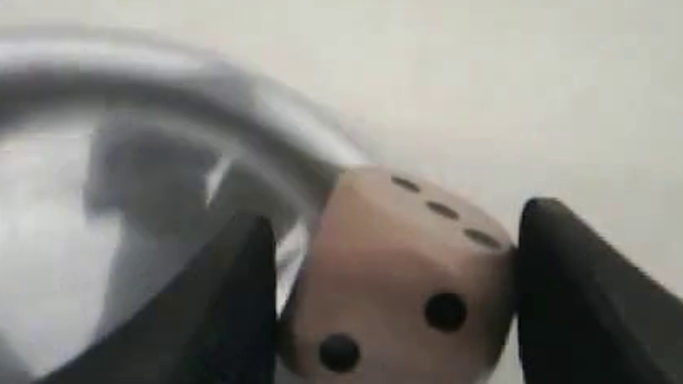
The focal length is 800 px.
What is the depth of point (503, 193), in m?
0.22
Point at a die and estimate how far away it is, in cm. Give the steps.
Location: (399, 310)
Opposite edges: (302, 268), (504, 345)
Size in pixels = √((504 − 302)² + (345 − 268)²) = 216 px
Real size ≈ 2.9 cm
Distance = focal length × real size ÷ size in pixels = 800 × 2.9 ÷ 216 = 10.7 cm
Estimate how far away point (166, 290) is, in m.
0.09
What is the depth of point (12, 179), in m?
0.19
